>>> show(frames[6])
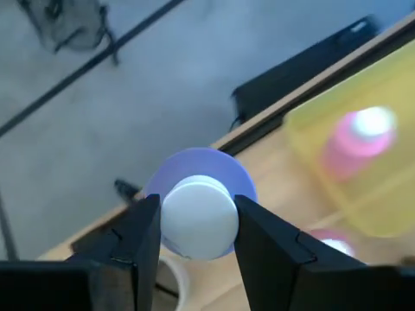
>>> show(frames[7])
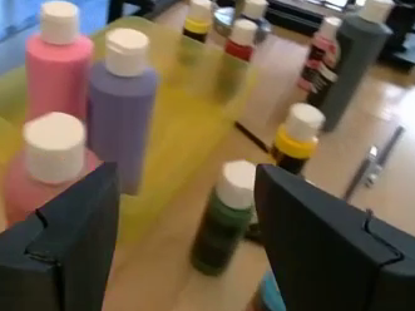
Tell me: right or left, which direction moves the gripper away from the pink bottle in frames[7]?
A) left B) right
B) right
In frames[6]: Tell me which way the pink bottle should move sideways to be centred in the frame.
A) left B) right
A) left
